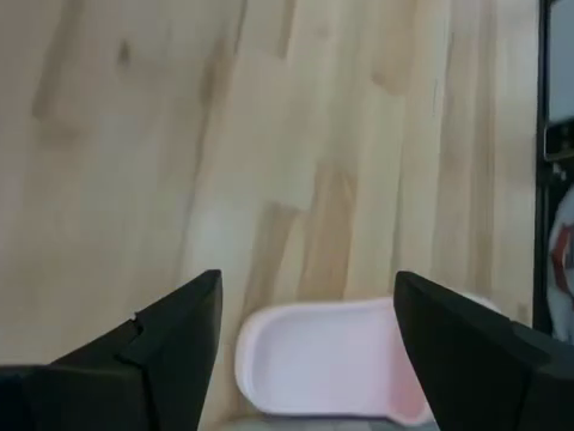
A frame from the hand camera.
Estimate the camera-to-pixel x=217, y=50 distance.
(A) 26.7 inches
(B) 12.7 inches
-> (B)
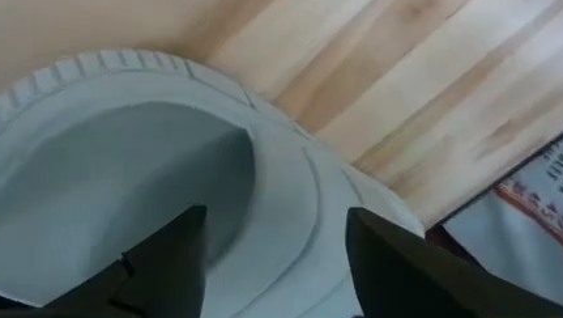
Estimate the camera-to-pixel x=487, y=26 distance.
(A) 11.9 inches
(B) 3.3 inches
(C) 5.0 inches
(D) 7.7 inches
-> (D)
